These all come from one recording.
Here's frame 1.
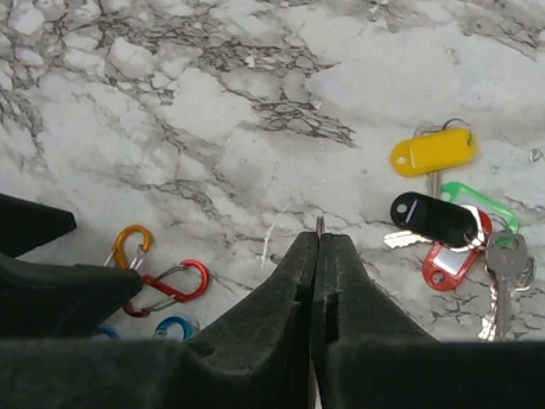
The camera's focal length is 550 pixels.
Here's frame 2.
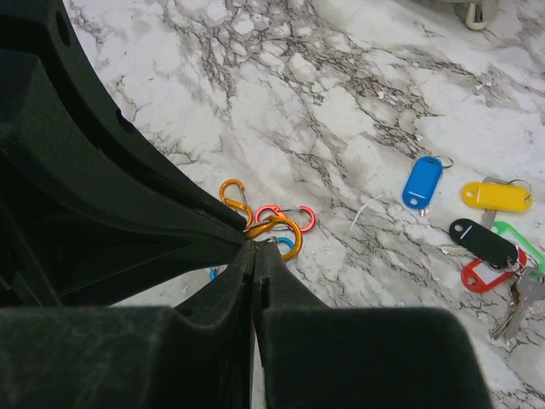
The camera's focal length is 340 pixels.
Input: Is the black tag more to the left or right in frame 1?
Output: Right
